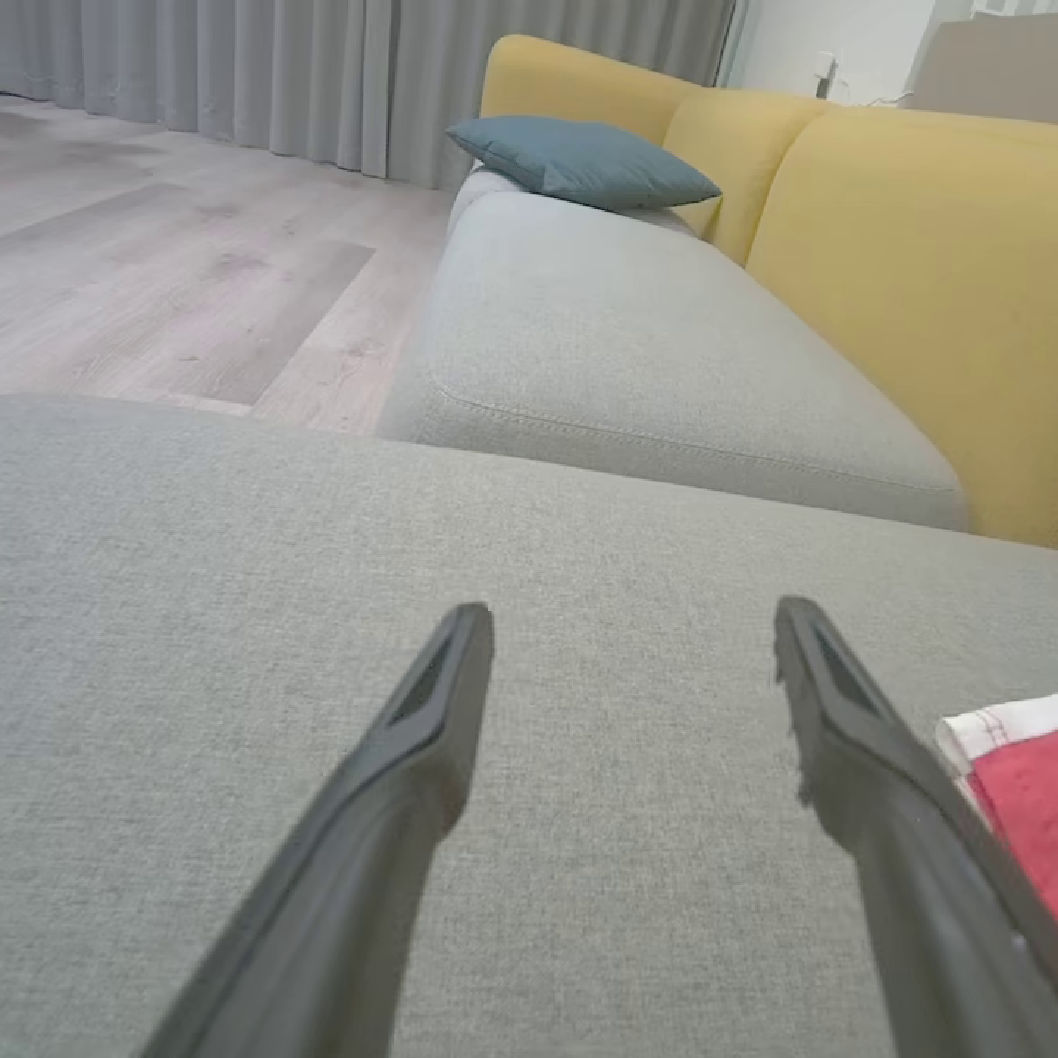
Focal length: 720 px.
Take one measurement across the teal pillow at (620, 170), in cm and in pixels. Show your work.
Real span: about 65.2 cm
Edges: (449, 129), (717, 194)
Span in pixels = sqrt((717 - 449)^2 + (194 - 129)^2) = 276 px
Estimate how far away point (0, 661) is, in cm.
21.5
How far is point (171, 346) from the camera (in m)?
1.261
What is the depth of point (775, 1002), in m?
0.185
